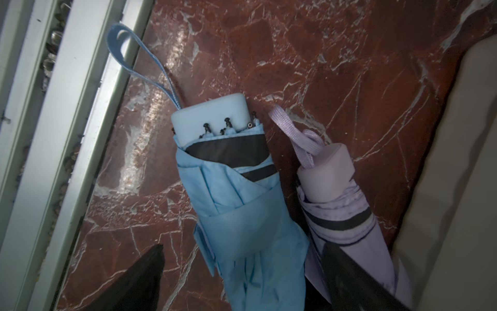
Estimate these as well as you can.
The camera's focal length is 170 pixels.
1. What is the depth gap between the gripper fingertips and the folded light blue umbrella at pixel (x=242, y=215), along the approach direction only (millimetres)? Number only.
21
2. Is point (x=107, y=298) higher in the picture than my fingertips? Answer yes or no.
No
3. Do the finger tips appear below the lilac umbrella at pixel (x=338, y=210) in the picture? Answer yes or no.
Yes
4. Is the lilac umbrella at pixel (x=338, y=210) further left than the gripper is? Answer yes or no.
No
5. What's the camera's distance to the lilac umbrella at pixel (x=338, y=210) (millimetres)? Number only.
122
